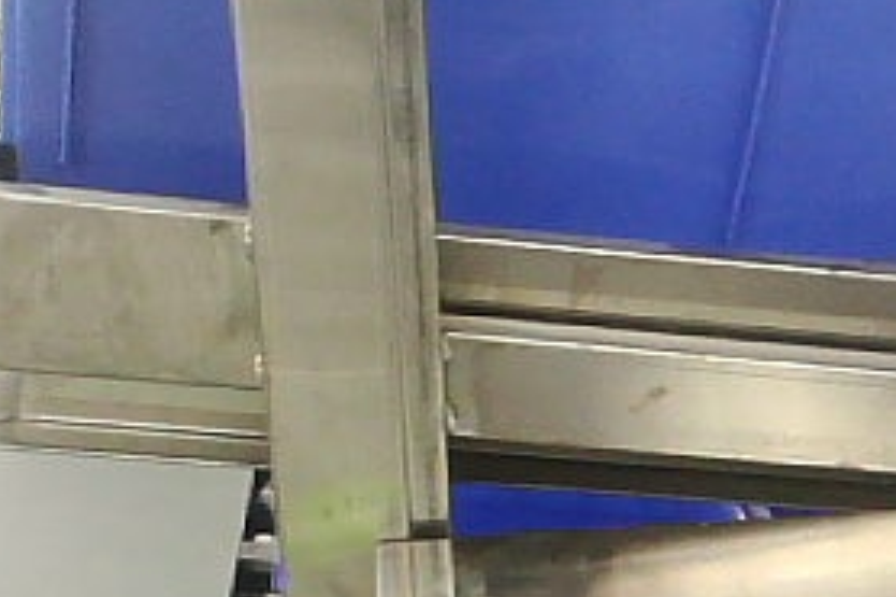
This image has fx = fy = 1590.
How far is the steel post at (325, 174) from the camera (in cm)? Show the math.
Physical span ≈ 6.0 cm
Edge pixels: (250, 179), (431, 168)
Apparent span = √((431 − 250)² + (179 − 168)²) = 181 px
Distance = focal length × physical span / apparent span = 1590 × 6.0 / 181 = 52.7 cm
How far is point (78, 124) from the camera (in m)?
0.645
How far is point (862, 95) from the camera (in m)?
0.675
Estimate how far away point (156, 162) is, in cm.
64.5
